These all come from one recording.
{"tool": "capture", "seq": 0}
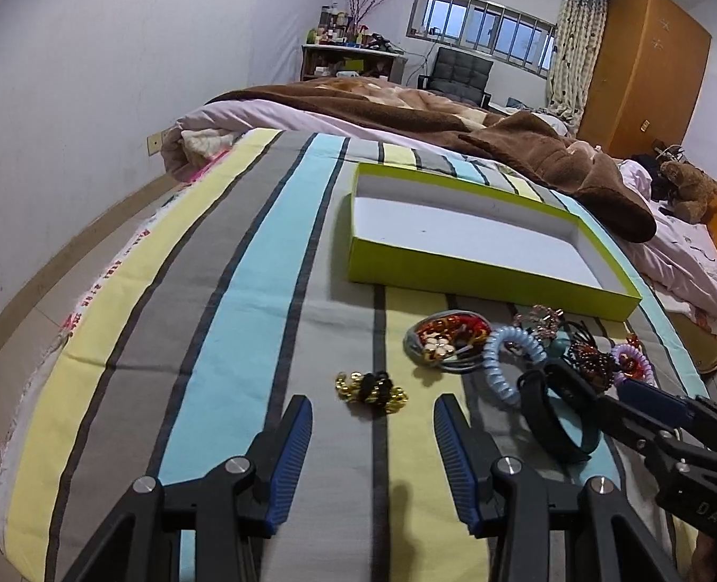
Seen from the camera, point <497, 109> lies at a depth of 2022 mm.
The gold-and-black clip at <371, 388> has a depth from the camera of 153 mm.
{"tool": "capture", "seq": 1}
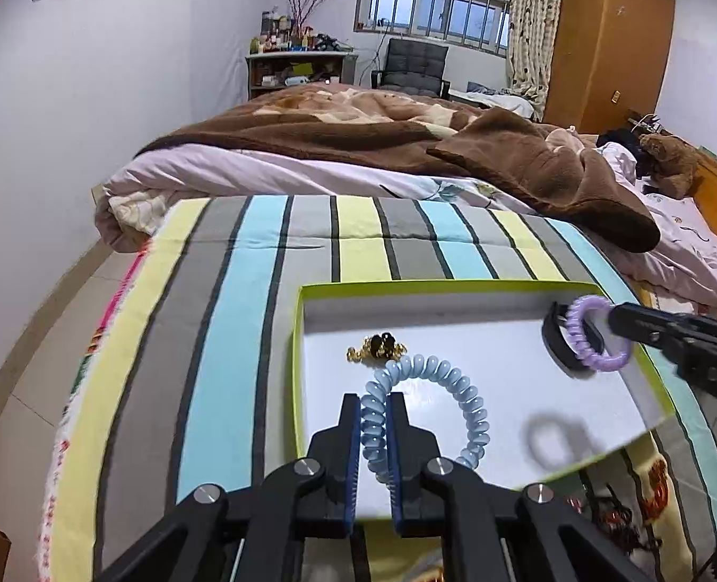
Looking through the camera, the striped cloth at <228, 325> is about 232 mm away.
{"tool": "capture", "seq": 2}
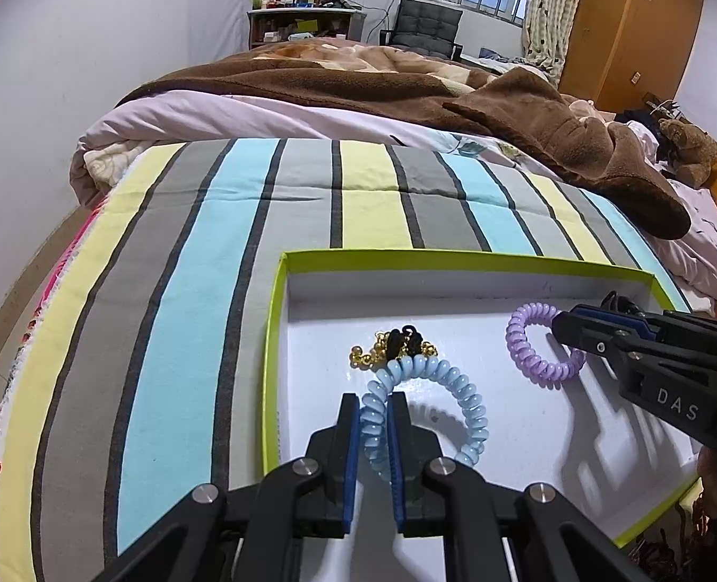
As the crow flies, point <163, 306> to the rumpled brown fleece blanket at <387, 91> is 609 mm.
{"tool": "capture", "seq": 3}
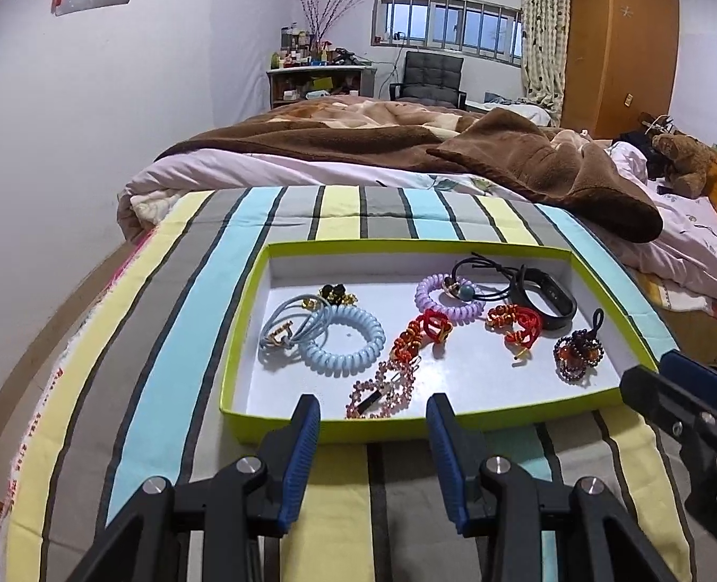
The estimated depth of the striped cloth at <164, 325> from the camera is 223 mm.
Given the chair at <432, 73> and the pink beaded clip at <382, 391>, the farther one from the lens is the chair.
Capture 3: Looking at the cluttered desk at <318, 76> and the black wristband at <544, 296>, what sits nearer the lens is the black wristband.
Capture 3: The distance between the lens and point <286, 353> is 205 mm.
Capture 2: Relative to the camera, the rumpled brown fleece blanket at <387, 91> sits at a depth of 572 mm.
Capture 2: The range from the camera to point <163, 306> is 155 mm.
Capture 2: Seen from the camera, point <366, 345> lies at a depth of 152 mm.
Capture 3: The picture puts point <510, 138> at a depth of 669 mm.
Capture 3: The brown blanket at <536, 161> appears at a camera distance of 594 mm.
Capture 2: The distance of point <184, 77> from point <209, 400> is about 618 mm.
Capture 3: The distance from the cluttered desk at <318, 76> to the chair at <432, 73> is 871 mm.
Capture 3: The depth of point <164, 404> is 170 mm.
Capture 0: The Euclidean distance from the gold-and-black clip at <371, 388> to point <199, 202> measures 240 mm.
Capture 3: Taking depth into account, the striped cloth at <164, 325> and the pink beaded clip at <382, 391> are 174 mm apart.
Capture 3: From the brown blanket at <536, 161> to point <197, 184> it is 705 mm.
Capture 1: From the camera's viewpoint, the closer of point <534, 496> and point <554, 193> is point <534, 496>.
